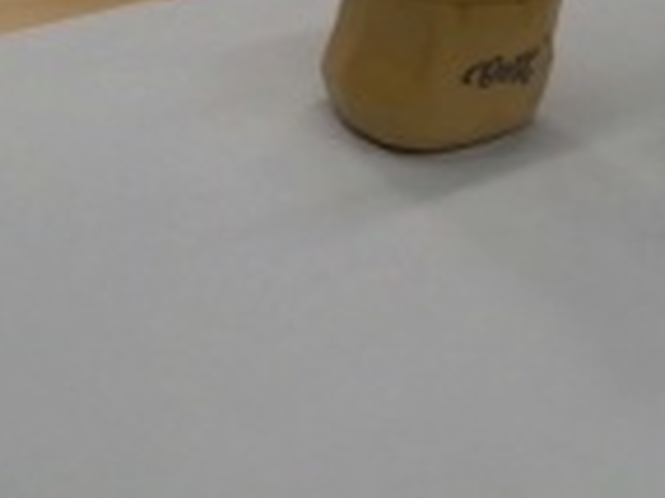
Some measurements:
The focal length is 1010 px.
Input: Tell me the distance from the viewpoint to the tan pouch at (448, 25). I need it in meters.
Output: From where the picture was taken, the tan pouch at (448, 25) is about 0.341 m away.
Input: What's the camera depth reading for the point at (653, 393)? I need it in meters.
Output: Seen from the camera, the point at (653, 393) lies at a depth of 0.279 m.
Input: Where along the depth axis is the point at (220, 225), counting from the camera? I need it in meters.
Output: Along the camera's viewing axis, the point at (220, 225) is 0.324 m out.
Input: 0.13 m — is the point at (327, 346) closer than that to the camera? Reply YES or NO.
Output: NO.
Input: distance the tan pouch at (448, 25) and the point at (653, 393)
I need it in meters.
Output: distance from the tan pouch at (448, 25) to the point at (653, 393) is roughly 0.137 m
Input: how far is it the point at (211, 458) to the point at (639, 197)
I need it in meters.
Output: distance from the point at (211, 458) to the point at (639, 197) is roughly 0.189 m
